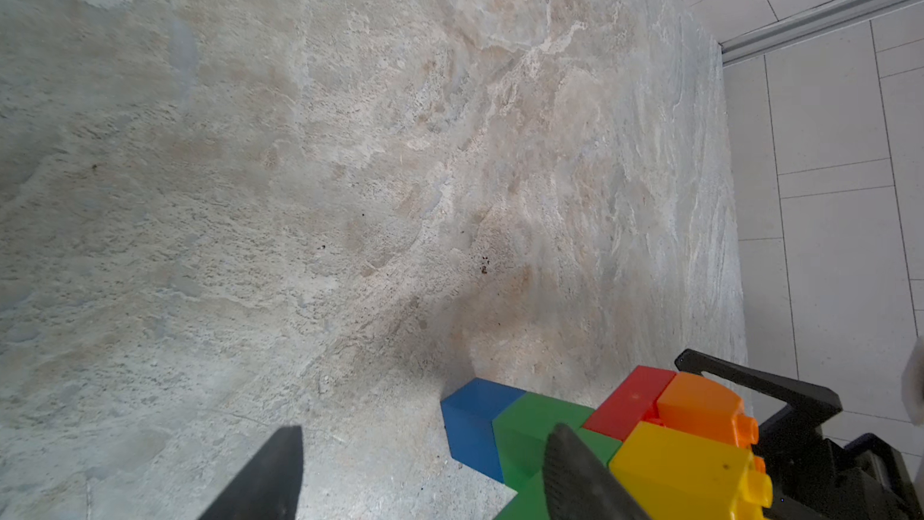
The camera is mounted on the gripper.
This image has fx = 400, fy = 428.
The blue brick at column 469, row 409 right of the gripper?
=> Yes.
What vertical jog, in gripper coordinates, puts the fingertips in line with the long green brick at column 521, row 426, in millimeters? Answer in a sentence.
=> In the gripper frame, the vertical correction needed to align with the long green brick at column 521, row 426 is 75 mm down.
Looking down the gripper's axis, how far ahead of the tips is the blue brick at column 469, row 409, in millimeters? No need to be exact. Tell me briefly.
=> 79 mm from the fingertips.
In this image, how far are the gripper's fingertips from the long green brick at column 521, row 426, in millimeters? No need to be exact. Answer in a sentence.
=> The fingertips are 105 mm from the long green brick at column 521, row 426.
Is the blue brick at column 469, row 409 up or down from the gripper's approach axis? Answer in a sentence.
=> For pointing at the blue brick at column 469, row 409, the required vertical shift in the gripper frame is down.
